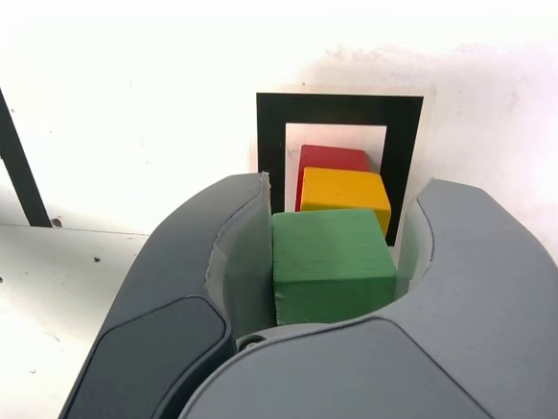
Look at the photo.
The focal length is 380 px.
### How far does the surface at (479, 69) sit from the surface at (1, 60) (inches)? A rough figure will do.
~11 inches.

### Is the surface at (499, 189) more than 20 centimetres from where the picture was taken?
Yes.

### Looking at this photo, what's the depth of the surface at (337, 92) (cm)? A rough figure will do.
~22 centimetres.

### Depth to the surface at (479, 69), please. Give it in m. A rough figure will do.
~0.21 metres.

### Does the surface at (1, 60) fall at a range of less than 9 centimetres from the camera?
No.

